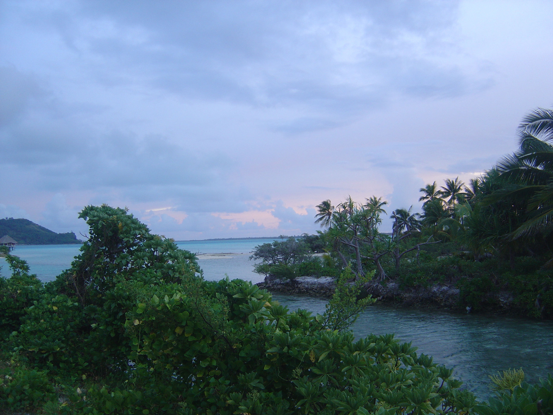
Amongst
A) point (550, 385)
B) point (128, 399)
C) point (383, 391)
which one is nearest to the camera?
point (550, 385)

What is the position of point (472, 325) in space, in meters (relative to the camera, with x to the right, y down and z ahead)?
(7.57, 4.58, 14.18)

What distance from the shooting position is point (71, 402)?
349 cm

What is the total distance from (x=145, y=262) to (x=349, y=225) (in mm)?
14880

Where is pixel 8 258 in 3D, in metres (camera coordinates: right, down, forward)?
(-4.85, 0.93, 6.64)

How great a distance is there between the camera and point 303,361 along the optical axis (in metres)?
2.48

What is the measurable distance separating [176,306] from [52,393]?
2150 mm

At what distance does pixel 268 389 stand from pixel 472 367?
8790mm

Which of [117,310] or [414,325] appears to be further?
[414,325]

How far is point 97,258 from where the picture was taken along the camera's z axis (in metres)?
5.25

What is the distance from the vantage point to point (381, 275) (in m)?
20.1

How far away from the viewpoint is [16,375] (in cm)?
388

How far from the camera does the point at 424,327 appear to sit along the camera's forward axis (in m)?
14.1

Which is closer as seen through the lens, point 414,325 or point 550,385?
point 550,385

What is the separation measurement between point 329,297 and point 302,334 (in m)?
21.6

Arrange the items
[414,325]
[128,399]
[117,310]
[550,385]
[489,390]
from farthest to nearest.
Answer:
1. [414,325]
2. [489,390]
3. [117,310]
4. [128,399]
5. [550,385]

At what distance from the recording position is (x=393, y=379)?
211cm

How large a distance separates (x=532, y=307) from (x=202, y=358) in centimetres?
1613

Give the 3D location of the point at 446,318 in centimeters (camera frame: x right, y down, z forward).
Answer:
(729, 475, 1568)

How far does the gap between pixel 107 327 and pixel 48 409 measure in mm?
1165

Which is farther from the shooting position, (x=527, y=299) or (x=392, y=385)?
(x=527, y=299)

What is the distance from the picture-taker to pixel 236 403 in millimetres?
2471

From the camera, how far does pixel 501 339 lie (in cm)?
1200
